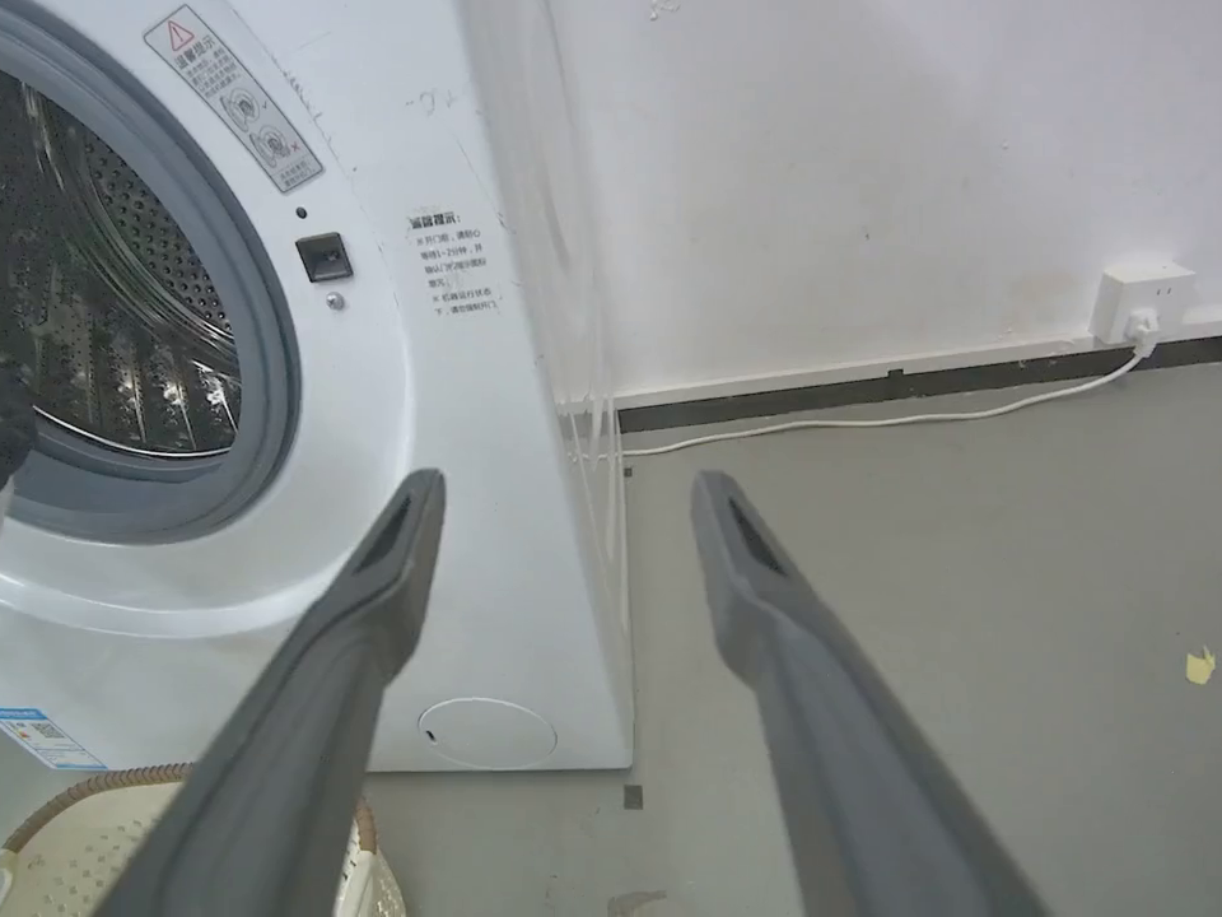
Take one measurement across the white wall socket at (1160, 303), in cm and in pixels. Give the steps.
True span ≈ 12.0 cm
Endpoints: (1096, 303), (1197, 303)
Apparent span = 1197 - 1096 = 101 px
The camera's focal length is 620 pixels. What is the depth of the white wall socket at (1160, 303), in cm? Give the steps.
Distance from the camera = focal length * true span / apparent span = 620 * 12.0 / 101 = 73.7 cm
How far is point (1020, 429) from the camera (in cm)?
79.7
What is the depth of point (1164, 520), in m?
0.64
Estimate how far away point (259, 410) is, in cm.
35.5
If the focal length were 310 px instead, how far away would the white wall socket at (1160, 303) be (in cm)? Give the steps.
Distance from the camera = focal length * true span / apparent span = 310 * 12.0 / 101 = 36.8 cm
